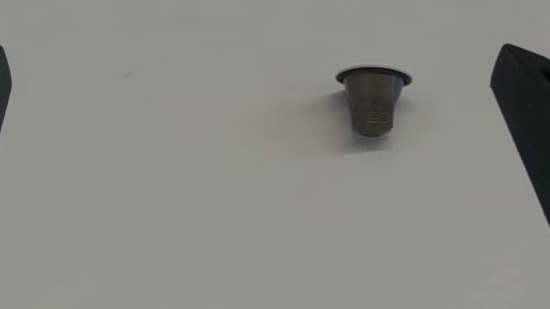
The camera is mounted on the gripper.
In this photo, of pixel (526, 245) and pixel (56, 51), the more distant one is pixel (56, 51).
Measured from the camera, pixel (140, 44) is 35 cm away.
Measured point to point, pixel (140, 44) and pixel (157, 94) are 4 cm apart.
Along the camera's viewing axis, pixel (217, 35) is 35 cm out.
